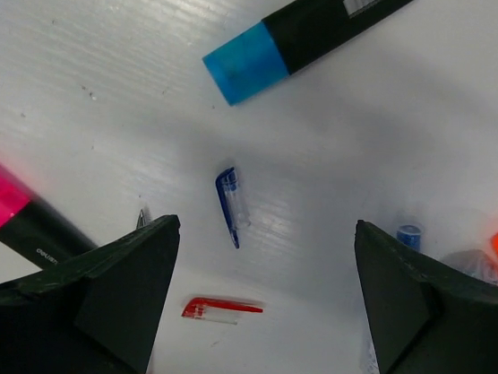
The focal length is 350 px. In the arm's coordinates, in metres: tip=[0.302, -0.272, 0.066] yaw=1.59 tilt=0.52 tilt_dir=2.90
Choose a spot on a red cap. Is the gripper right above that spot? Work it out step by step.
Red cap: pixel (220, 308)
Spot straight below the gripper: (254, 181)
Gap right in the picture ≈ -0.024 m
Gap up in the picture ≈ -0.088 m
Picture right, in the arm's axes = (cos(yaw), sin(yaw)) = (cos(1.59), sin(1.59)) = (-0.019, 1.000)
Picture up, in the arm's axes = (-sin(yaw), cos(yaw)) = (-1.000, -0.019)
Move = gap right × picture right + gap up × picture up = -0.024 × (-0.019, 1.000) + (-0.088) × (-1.000, -0.019) = (0.088, -0.022) m
Goal = tip + move = (0.302, -0.272) + (0.088, -0.022) = (0.390, -0.294) m
Distance to move = √(0.088² + (-0.022)²) = 0.091 m
Lined up (within 0.02 m)? 0.091 ≥ 0.02, so no
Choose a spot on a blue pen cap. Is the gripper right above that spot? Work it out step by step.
Blue pen cap: pixel (229, 206)
Spot straight below the gripper: (254, 181)
Gap right in the picture ≈ -0.014 m
Gap up in the picture ≈ -0.014 m
Picture right, in the arm's axes = (cos(yaw), sin(yaw)) = (cos(1.59), sin(1.59)) = (-0.019, 1.000)
Picture up, in the arm's axes = (-sin(yaw), cos(yaw)) = (-1.000, -0.019)
Move = gap right × picture right + gap up × picture up = -0.014 × (-0.019, 1.000) + (-0.014) × (-1.000, -0.019) = (0.014, -0.014) m
Goal = tip + move = (0.302, -0.272) + (0.014, -0.014) = (0.316, -0.286) m
Distance to move = √(0.014² + (-0.014)²) = 0.01980 m
Lined up (within 0.02 m)? 0.01980 < 0.02, so yes
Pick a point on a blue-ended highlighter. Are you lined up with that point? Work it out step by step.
Blue-ended highlighter: pixel (314, 22)
Spot straight below the gripper: (254, 181)
Gap right in the picture ≈ 0.028 m
Gap up in the picture ≈ 0.081 m
Picture right, in the arm's axes = (cos(yaw), sin(yaw)) = (cos(1.59), sin(1.59)) = (-0.019, 1.000)
Picture up, in the arm's axes = (-sin(yaw), cos(yaw)) = (-1.000, -0.019)
Move = gap right × picture right + gap up × picture up = 0.028 × (-0.019, 1.000) + 0.081 × (-1.000, -0.019) = (-0.082, 0.026) m
Goal = tip + move = (0.302, -0.272) + (-0.082, 0.026) = (0.220, -0.246) m
Distance to move = √((-0.082)² + 0.026²) = 0.086 m
Lined up (within 0.02 m)? 0.086 ≥ 0.02, so no
